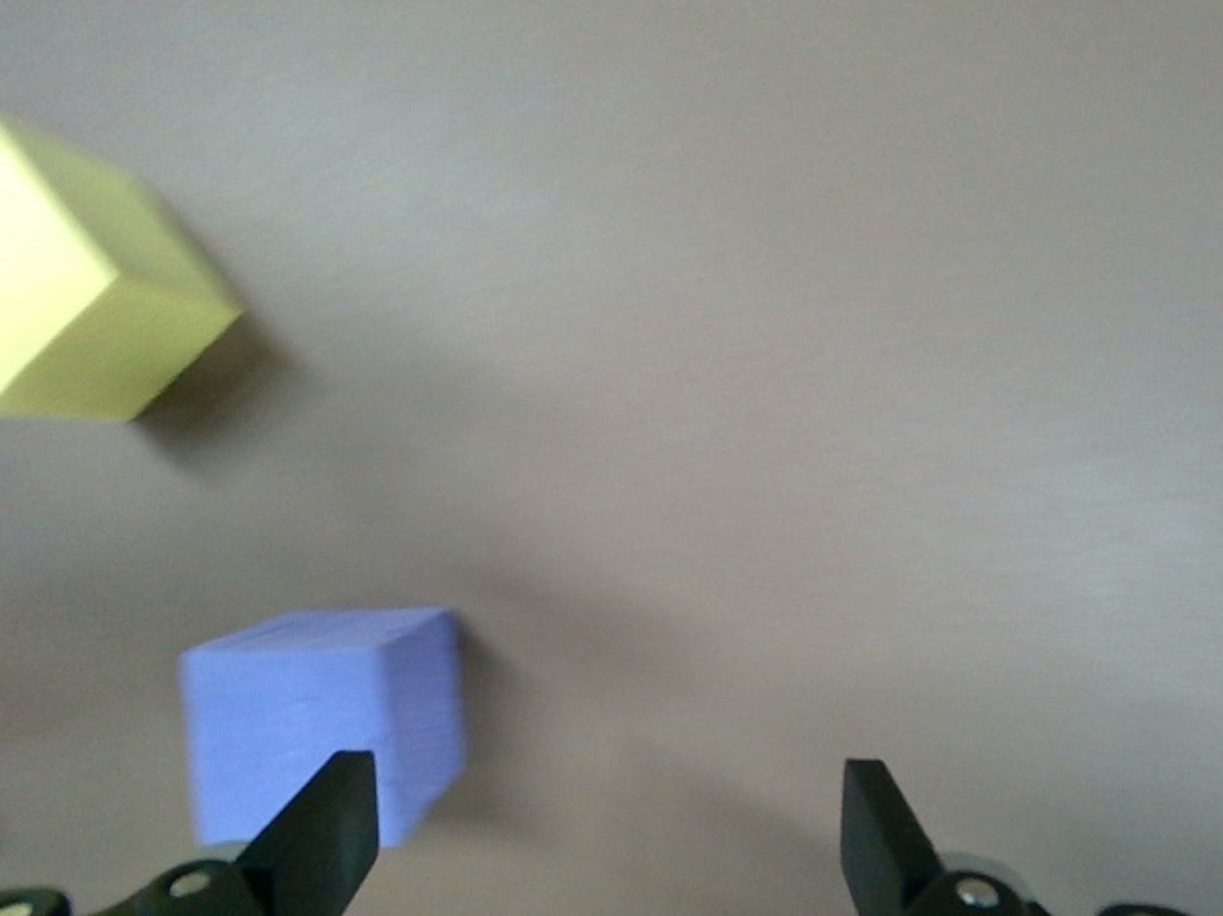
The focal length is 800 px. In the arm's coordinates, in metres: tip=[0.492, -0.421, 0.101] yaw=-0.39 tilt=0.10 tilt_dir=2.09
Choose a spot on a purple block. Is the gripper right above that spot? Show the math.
Purple block: at (301, 685)
Going straight down, the gripper lands at: (655, 672)
Offset right in the image ≈ -0.096 m
Offset up in the image ≈ 0.010 m
Image right, in the arm's axes = (cos(yaw), sin(yaw)) = (cos(-0.39), sin(-0.39)) = (0.925, -0.380)
Image up, in the arm's axes = (-sin(yaw), cos(yaw)) = (0.380, 0.925)
Move = offset right × image right + offset up × image up = -0.096 × (0.925, -0.380) + 0.010 × (0.380, 0.925) = (-0.085, 0.046) m
Target = tip + move = (0.492, -0.421) + (-0.085, 0.046) = (0.407, -0.375) m
Distance to move = √((-0.085)² + 0.046²) = 0.097 m
Lined up (within 0.02 m)? 0.097 ≥ 0.02, so no
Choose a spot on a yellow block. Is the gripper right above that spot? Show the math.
Yellow block: at (111, 305)
Going straight down, the gripper lands at: (655, 672)
Offset right in the image ≈ -0.155 m
Offset up in the image ≈ 0.121 m
Image right, in the arm's axes = (cos(yaw), sin(yaw)) = (cos(-0.39), sin(-0.39)) = (0.925, -0.380)
Image up, in the arm's axes = (-sin(yaw), cos(yaw)) = (0.380, 0.925)
Move = offset right × image right + offset up × image up = -0.155 × (0.925, -0.380) + 0.121 × (0.380, 0.925) = (-0.097, 0.171) m
Target = tip + move = (0.492, -0.421) + (-0.097, 0.171) = (0.395, -0.250) m
Distance to move = √((-0.097)² + 0.171²) = 0.197 m
Lined up (within 0.02 m)? 0.197 ≥ 0.02, so no
